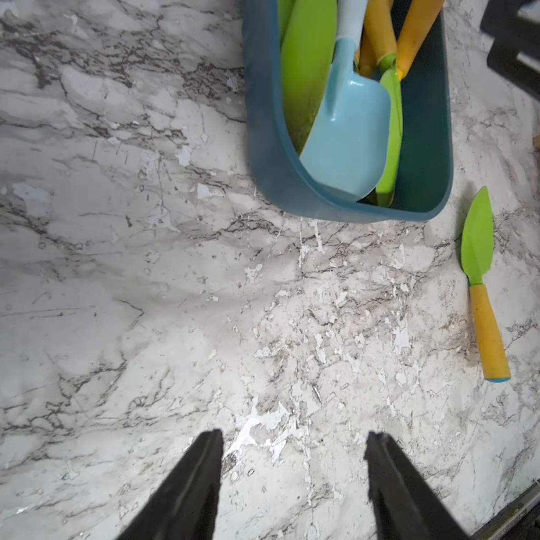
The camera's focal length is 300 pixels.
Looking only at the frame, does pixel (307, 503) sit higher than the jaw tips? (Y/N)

N

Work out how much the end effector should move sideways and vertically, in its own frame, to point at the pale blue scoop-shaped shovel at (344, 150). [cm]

right 3 centimetres, up 7 centimetres

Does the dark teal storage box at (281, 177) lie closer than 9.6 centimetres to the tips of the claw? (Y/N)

N

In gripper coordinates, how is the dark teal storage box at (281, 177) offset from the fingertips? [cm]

left 1 centimetre, up 6 centimetres, forward 12 centimetres

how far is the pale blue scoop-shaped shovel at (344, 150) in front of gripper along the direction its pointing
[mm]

153 millimetres

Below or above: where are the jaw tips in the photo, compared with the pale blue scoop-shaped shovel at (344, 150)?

below

